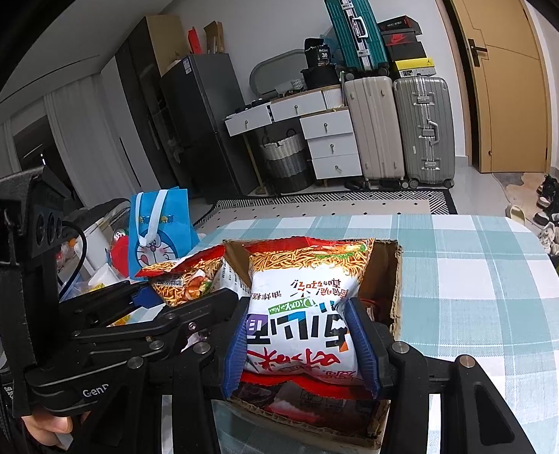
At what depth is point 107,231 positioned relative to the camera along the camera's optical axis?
106.8 centimetres

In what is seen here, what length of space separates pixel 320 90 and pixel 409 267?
182.9 cm

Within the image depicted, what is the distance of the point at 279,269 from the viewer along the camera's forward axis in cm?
12.6

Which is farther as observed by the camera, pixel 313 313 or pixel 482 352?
pixel 482 352

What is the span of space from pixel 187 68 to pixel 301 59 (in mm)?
1144

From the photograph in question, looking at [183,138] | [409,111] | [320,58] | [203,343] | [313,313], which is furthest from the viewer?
[183,138]

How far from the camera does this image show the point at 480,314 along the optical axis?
0.19 m

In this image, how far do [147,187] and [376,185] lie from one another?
324.4 centimetres

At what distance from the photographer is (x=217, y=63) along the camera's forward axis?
203.8 cm

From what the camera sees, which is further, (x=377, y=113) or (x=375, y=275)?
(x=377, y=113)

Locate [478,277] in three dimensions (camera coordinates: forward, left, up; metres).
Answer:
(0.231, -0.275, -0.064)

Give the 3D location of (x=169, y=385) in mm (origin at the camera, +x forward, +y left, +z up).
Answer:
(60, 39, -53)

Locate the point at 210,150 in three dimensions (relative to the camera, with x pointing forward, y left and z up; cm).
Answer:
(227.7, 72.3, 79.8)

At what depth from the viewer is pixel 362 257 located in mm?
132

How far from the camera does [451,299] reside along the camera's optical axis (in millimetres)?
227

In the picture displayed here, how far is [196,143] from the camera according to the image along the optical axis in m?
2.32

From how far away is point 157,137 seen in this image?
2.70 meters

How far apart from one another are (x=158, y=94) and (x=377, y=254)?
3.17m

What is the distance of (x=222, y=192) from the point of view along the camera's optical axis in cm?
251.4

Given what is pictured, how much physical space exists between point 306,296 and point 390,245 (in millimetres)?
118

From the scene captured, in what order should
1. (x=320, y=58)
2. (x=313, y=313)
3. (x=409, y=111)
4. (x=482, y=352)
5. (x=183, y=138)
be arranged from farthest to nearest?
(x=183, y=138)
(x=320, y=58)
(x=409, y=111)
(x=482, y=352)
(x=313, y=313)

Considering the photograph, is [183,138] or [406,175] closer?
[406,175]

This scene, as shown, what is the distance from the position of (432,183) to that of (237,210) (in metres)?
1.80
